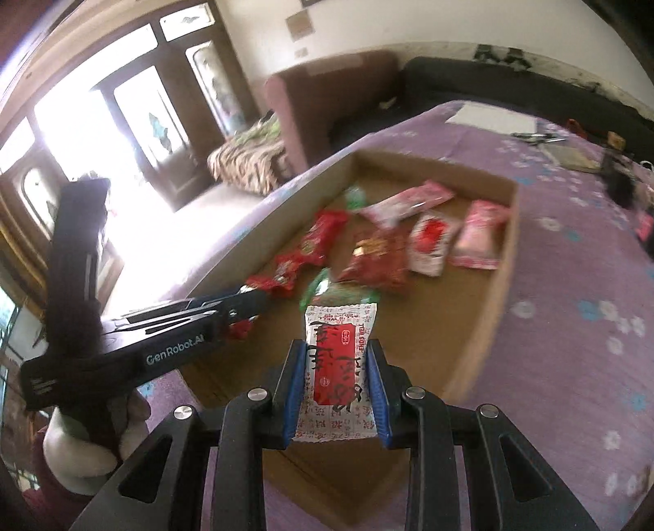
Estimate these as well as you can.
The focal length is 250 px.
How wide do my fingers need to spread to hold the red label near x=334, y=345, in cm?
1.9 cm

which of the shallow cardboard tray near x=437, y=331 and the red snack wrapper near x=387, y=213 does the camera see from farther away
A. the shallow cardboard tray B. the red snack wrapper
B. the red snack wrapper

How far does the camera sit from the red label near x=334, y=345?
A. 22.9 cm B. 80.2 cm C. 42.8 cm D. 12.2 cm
D. 12.2 cm

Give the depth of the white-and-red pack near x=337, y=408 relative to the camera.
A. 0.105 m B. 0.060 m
A. 0.105 m

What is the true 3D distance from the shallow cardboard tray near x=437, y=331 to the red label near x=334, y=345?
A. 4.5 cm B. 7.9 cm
B. 7.9 cm

